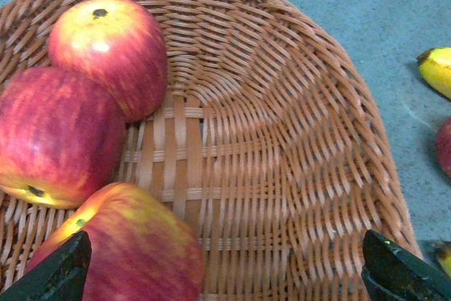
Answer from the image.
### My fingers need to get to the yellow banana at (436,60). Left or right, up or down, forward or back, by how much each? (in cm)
Right: 20.4 cm, up: 1.2 cm, forward: 21.0 cm.

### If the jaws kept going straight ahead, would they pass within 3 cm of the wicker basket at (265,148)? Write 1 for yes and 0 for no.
0

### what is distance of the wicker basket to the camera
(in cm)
22.8 cm.

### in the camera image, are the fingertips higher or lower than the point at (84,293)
Higher.

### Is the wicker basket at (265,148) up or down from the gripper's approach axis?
Down.

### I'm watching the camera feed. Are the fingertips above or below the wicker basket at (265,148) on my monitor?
Below.

